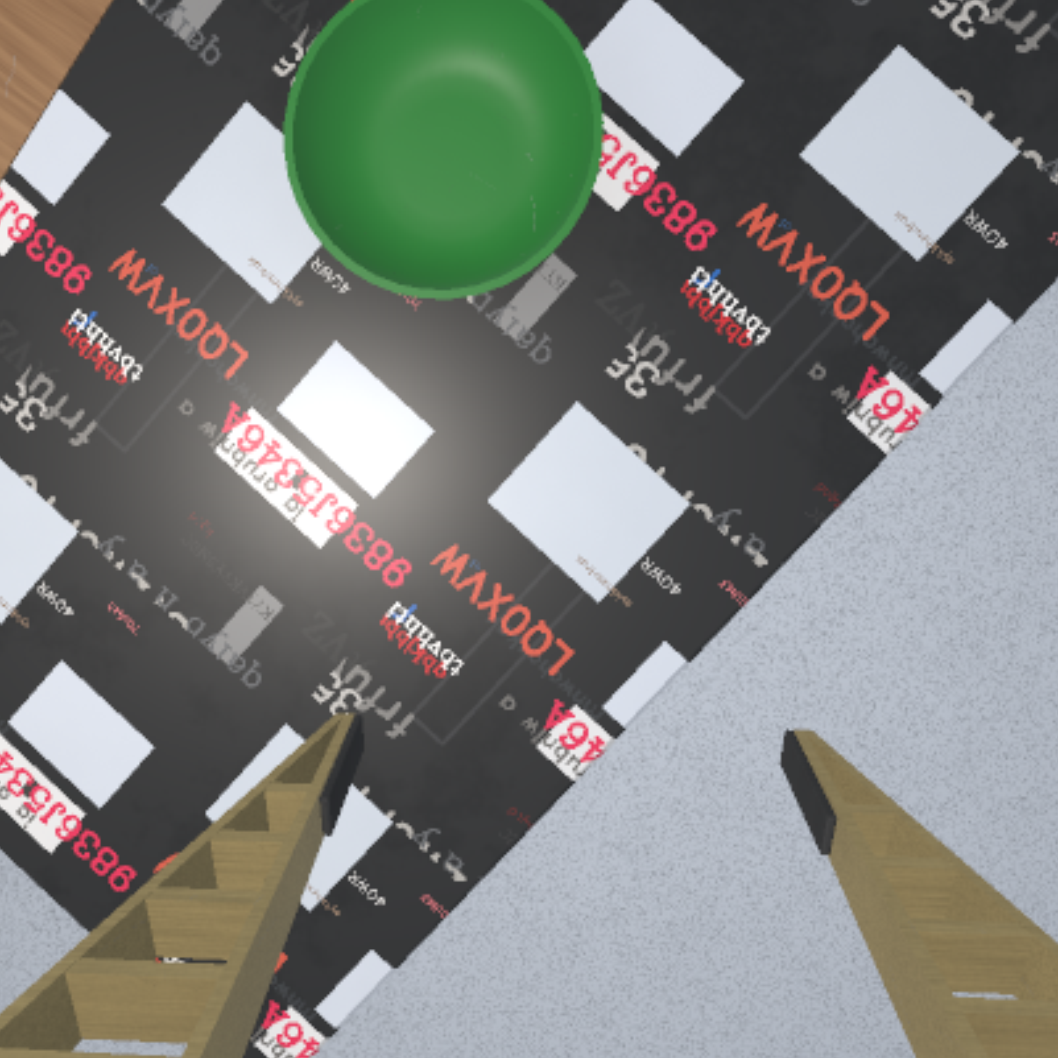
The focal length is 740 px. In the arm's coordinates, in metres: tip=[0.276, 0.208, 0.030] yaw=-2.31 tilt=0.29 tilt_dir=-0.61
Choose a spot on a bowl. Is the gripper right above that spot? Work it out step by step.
Bowl: pixel (444, 133)
Spot straight below the gripper: (572, 620)
Offset right in the image ≈ -0.049 m
Offset up in the image ≈ 0.171 m
Image right, in the arm's axes = (cos(yaw), sin(yaw)) = (cos(-2.31), sin(-2.31)) = (-0.674, -0.739)
Image up, in the arm's axes = (-sin(yaw), cos(yaw)) = (0.739, -0.674)
Move = offset right · image right + offset up · image up = -0.049 · (-0.674, -0.739) + 0.171 · (0.739, -0.674) = (0.159, -0.079) m
Target = tip + move = (0.276, 0.208) + (0.159, -0.079) = (0.435, 0.129) m
Distance to move = √(0.159² + (-0.079)²) = 0.178 m
Lined up (within 0.02 m)? 0.178 ≥ 0.02, so no
